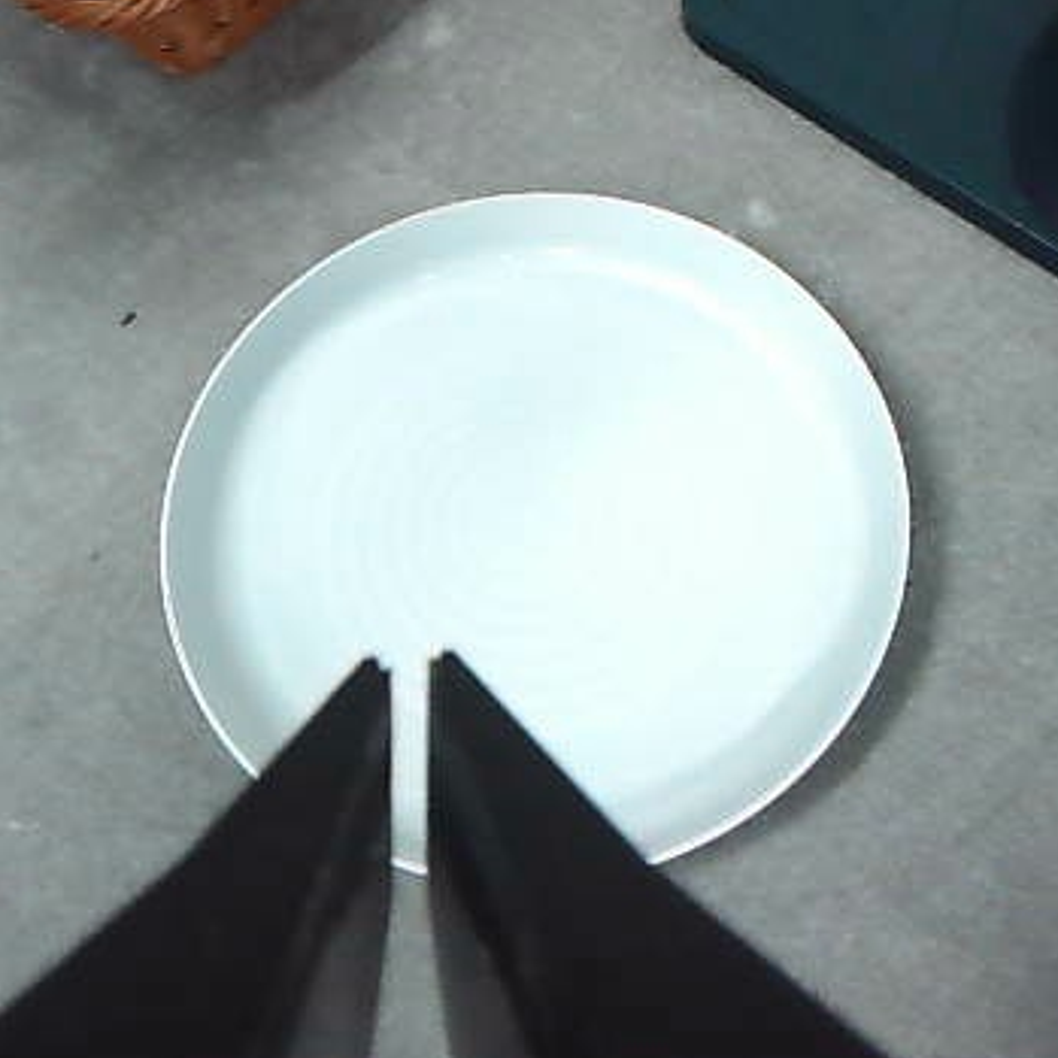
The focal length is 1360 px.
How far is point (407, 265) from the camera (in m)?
0.39
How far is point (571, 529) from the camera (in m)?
0.35
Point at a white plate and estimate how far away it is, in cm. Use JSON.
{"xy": [556, 438], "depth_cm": 36.4}
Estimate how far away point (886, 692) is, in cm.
32.0
